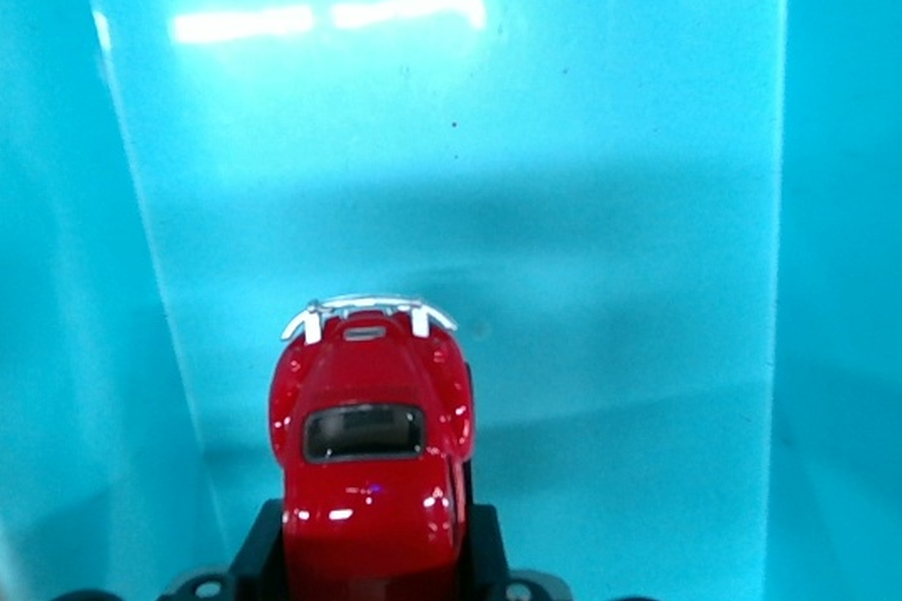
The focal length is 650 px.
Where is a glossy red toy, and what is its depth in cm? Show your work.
Pixel: (373, 411)
Edge pixels: (284, 500), (465, 500)
Size in the image = 465 - 284 = 181 px
Real size ≈ 3.7 cm
Depth = focal length · real size / size in the image = 650 · 3.7 / 181 = 13.3 cm
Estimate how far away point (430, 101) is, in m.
0.215
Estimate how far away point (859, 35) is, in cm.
18.9
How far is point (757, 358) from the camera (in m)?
0.249
